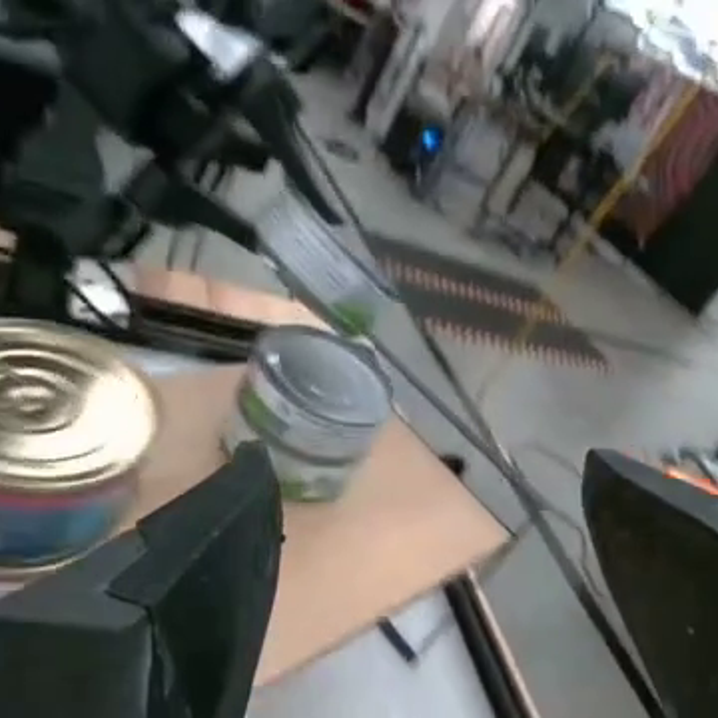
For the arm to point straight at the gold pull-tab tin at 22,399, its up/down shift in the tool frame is 34 mm down.
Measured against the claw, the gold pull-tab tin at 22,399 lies left.
